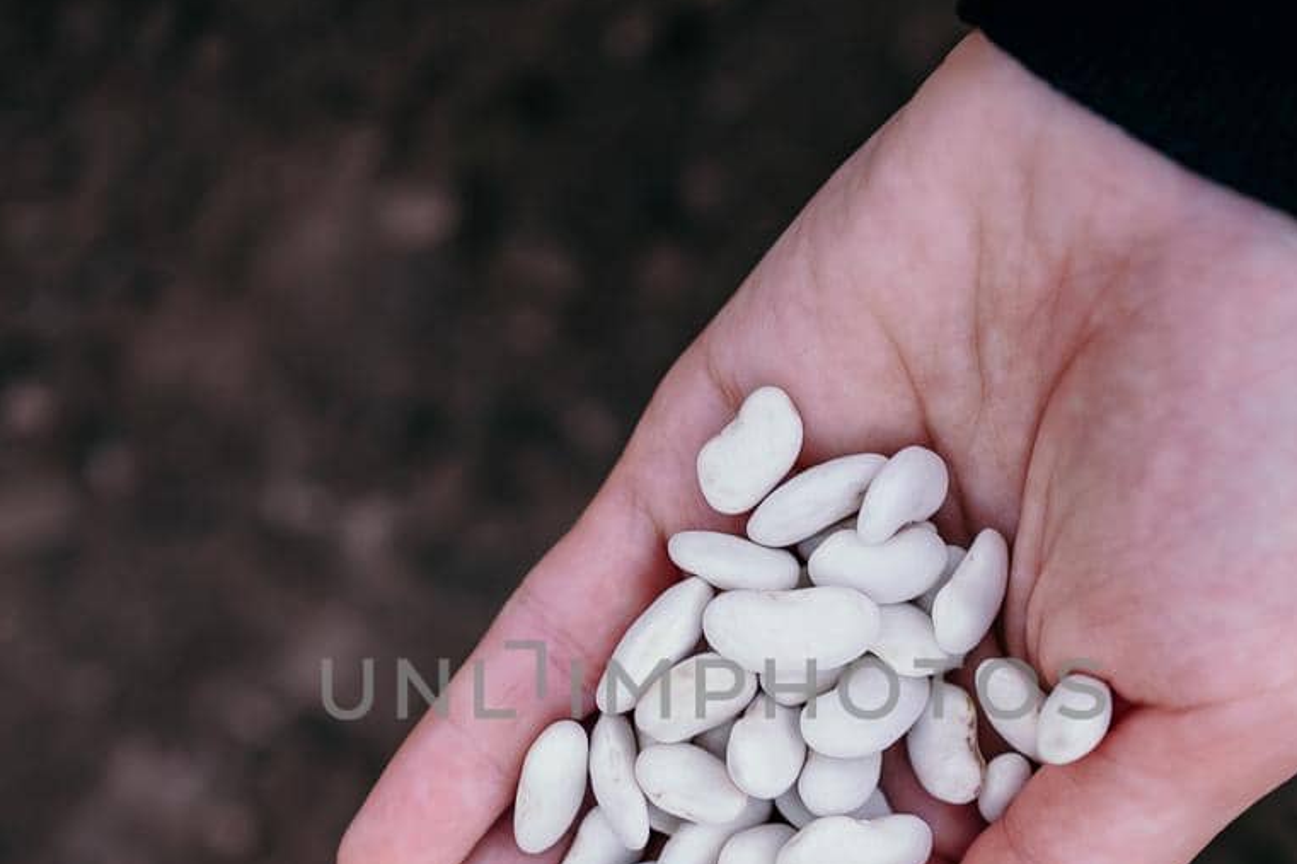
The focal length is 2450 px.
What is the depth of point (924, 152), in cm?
29.7
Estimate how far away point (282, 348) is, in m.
0.386
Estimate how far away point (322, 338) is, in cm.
38.5
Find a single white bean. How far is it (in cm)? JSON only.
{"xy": [789, 627], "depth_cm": 29.4}
